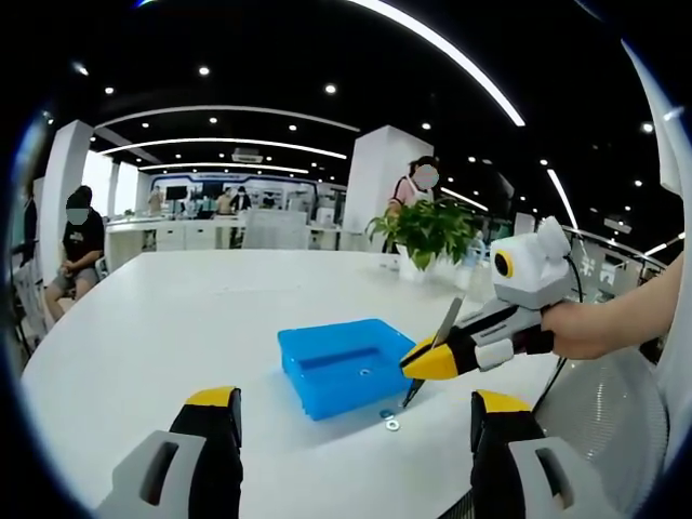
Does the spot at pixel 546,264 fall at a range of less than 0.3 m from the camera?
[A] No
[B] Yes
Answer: [B]
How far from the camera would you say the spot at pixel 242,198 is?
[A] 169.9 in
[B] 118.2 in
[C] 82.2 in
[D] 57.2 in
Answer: [A]
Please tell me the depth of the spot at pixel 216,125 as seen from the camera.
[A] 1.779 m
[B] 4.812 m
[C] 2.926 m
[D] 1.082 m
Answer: [C]
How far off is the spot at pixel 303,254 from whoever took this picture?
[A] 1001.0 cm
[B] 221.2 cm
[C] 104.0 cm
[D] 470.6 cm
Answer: [C]
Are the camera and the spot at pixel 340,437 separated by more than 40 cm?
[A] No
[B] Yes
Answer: [A]
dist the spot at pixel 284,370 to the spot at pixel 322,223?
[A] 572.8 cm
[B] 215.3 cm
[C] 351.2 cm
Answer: [C]
